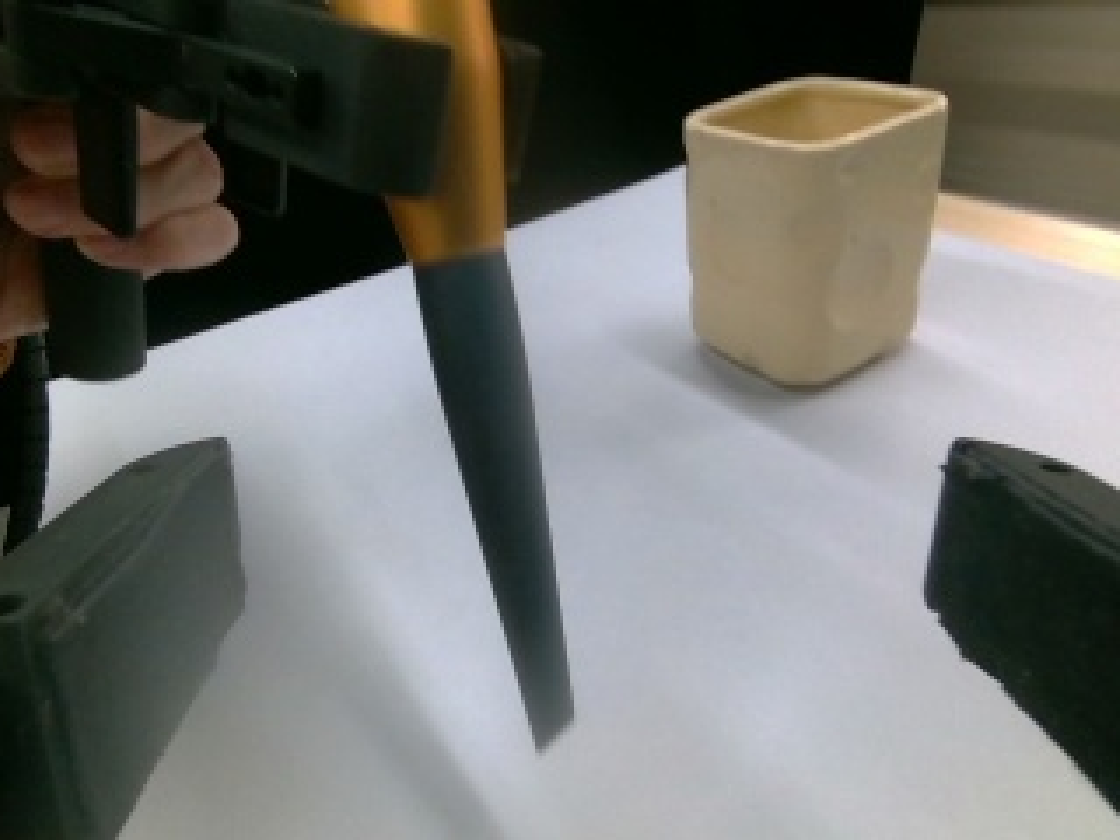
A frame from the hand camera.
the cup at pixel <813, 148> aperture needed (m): 0.10
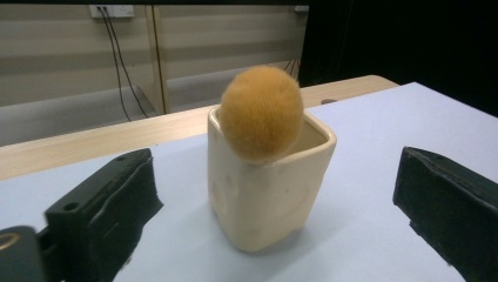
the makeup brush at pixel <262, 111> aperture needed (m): 0.04
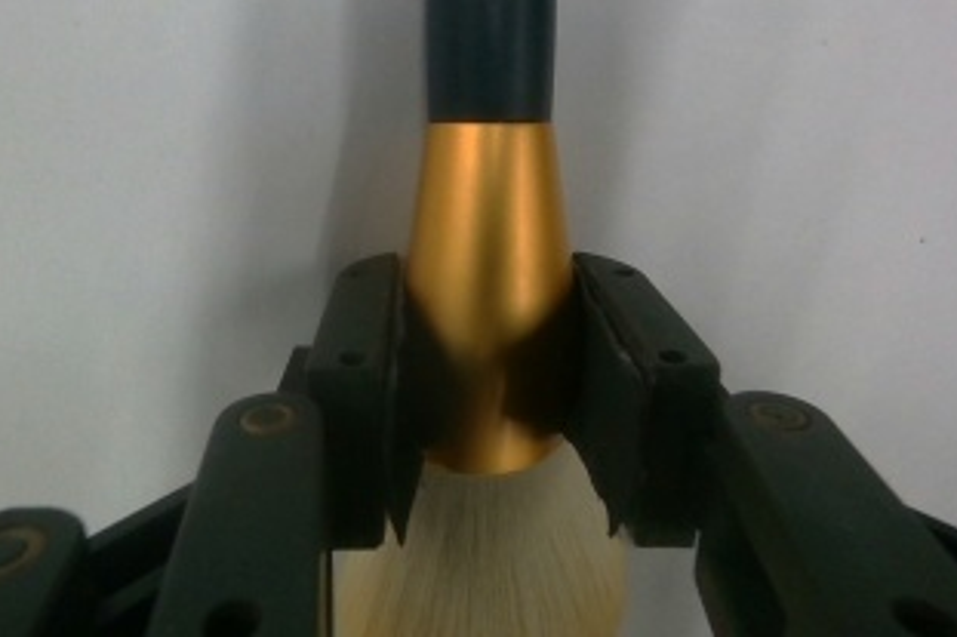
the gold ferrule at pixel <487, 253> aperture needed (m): 0.02
